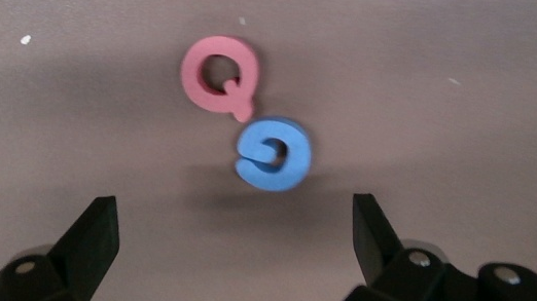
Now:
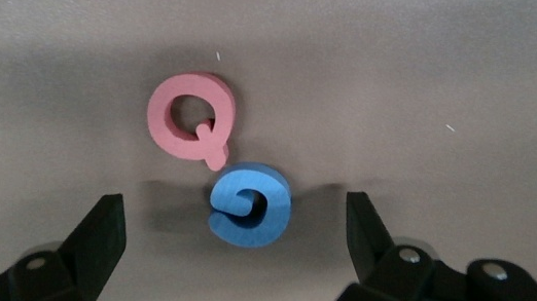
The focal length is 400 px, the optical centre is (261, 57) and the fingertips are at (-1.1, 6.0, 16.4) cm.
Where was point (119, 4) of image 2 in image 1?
out of view
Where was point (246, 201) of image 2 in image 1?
[270, 149]
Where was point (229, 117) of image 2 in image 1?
[254, 74]
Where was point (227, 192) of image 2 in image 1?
[253, 141]
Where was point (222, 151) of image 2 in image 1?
[248, 104]
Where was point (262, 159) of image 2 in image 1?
[284, 113]
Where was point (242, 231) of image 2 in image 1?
[266, 176]
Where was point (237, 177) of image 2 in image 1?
[261, 127]
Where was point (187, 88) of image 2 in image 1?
[216, 49]
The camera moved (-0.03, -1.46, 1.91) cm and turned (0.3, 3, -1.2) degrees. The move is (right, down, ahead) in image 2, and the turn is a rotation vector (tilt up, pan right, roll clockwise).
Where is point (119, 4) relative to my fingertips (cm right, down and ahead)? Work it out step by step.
Match in image 1: out of view, so can't triangulate
Estimated depth ≈ 15.2 cm
Right of the camera = (x - centre x) * depth / focal length = (119 - 261) * 15.2 / 400 = -5.4 cm
Down from the camera = (y - centre y) * depth / focal length = (4 - 57) * 15.2 / 400 = -2.0 cm
Offset = (right, down, depth) - fingertips = (-5.4, -2.0, 15.2) - (-1.1, 6.0, 16.4) = (-4.3, -8.0, -1.2) cm
Would the fingertips close on that exact spot? no
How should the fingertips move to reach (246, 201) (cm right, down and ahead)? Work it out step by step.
Match in image 1: (270, 149)
Lens distortion: small
With the camera's turn undone = (270, 149) rotated by (-0.3, -3, 1.2) degrees = (247, 151)
Shift in y = 151 - 201 = -50 px
Pixels from centre = 151 - 57 = 94 px
Depth = (focal length * move down - pixels from centre * move ahead) / shift = (400 * (-1.46) - 94 * 1.91) / (-50) = (-584 - 179.54) / (-50) = -763.54 / (-50) = 15.3 cm
Right of the camera = (x - centre x) * depth / focal length = (246 - 261) * 15.3 / 400 = -0.6 cm
Down from the camera = (y - centre y) * depth / focal length = (201 - 57) * 15.3 / 400 = 5.5 cm
Offset = (right, down, depth) - fingertips = (-0.6, 5.5, 15.3) - (-1.1, 6.0, 16.4) = (0.5, -0.5, -1.1) cm
Would the fingertips close on that exact spot? yes
